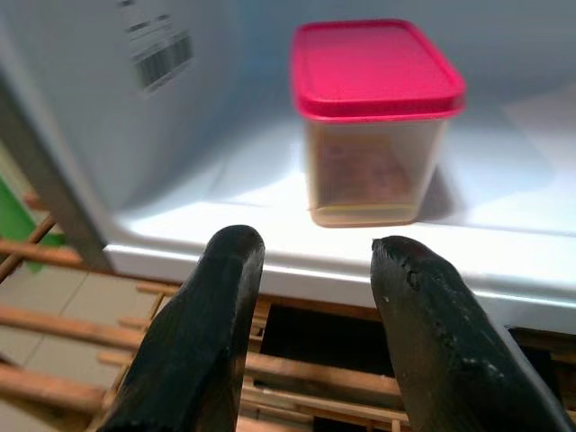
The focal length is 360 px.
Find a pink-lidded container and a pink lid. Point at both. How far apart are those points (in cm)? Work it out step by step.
Pink-lidded container: at (379, 92), depth ≈ 12.5 cm
Pink lid: at (358, 71), depth ≈ 13.8 cm
Offset across the image ≈ 1.3 cm
Depth offset = 13.8 − 12.5 = 1.3 cm
Straight-line distance = √(offset across the image² + depth offset²) = √(1.3² + 1.3²) = 1.8 cm
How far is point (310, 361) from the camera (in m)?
0.173
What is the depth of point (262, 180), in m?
0.189
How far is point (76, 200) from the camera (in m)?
0.151
